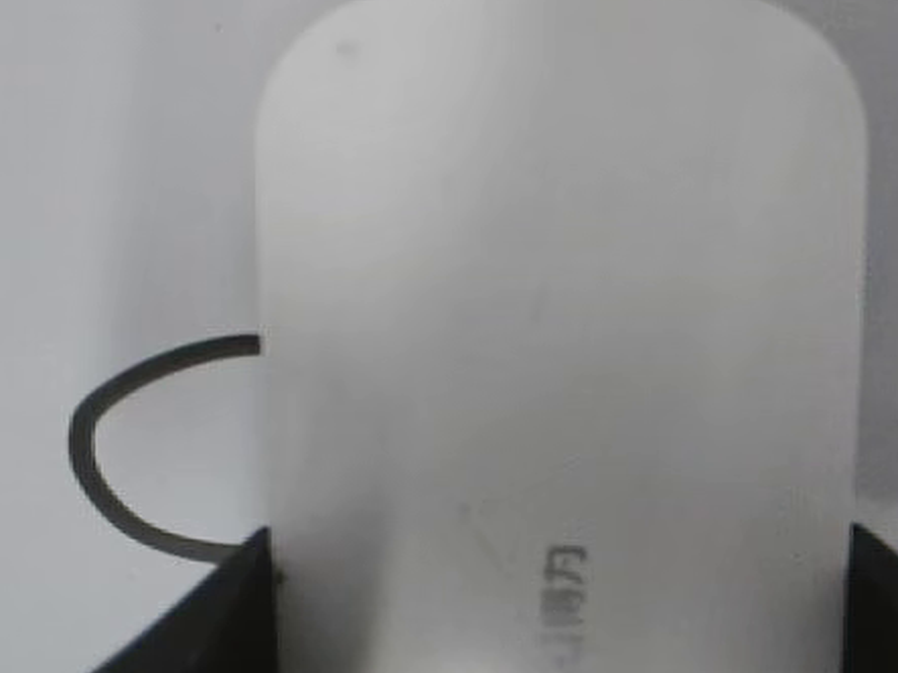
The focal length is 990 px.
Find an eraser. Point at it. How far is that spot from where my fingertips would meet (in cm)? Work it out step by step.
Where the fingertips would meet: at (558, 593), depth: about 12.1 cm
Eraser: at (560, 485), depth: about 10.9 cm
Forward = object depth - fingertip depth = 10.9 - 12.1 = -1.2 cm
Right of the fingertips: about 0.0 cm
Down from the fingertips: about -1.4 cm
Distance = sqrt(forward^2 + right^2 + down^2) = sqrt((-1.2)^2 + 0.0^2 + (-1.4)^2) = 1.8 cm
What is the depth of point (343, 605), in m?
0.11
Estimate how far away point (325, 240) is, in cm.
10.6
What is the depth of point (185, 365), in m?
0.14
